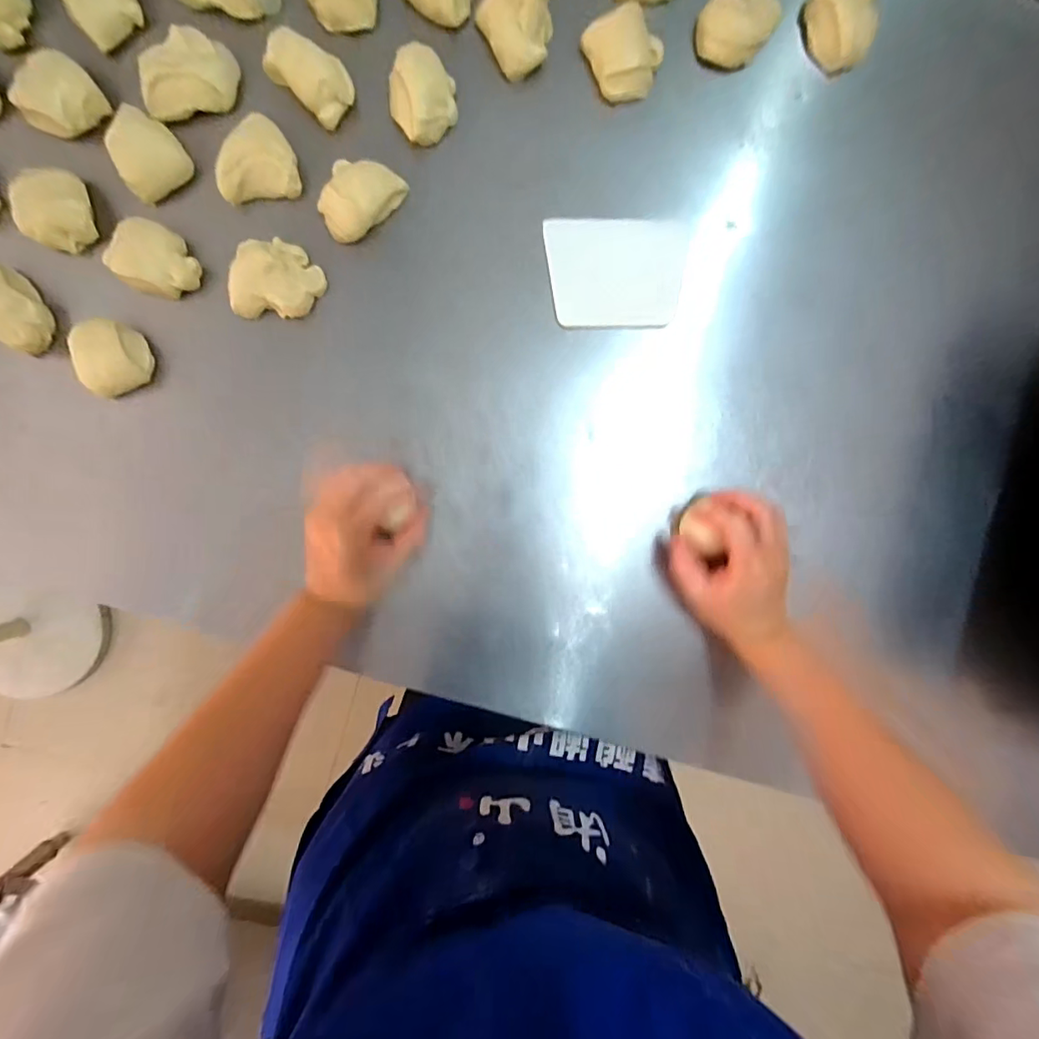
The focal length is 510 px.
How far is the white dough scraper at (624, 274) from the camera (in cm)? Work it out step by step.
Opposite edges: (548, 274), (684, 274)
Actual span ≈ 12.9 cm
Apparent span = 684 - 548 = 136 px
Distance from the camera = focal length · actual span / apparent span = 510 · 12.9 / 136 = 48.4 cm
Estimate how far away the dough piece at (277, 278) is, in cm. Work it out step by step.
Opposite edges: (227, 278), (327, 279)
Actual span ≈ 8.7 cm
Apparent span = √((327 - 227)² + (279 - 278)²) = 100 px
Distance from the camera = focal length · actual span / apparent span = 510 · 8.7 / 100 = 44.4 cm
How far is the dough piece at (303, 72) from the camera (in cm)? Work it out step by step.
Opposite edges: (269, 34), (350, 109)
Actual span ≈ 9.4 cm
Apparent span = √((350 - 269)² + (109 - 34)²) = 110 px
Distance from the camera = focal length · actual span / apparent span = 510 · 9.4 / 110 = 43.6 cm
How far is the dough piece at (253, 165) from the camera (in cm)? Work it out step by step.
Opposite edges: (257, 112), (257, 200)
Actual span ≈ 7.5 cm
Apparent span = 200 - 112 = 88 px
Distance from the camera = focal length · actual span / apparent span = 510 · 7.5 / 88 = 43.5 cm
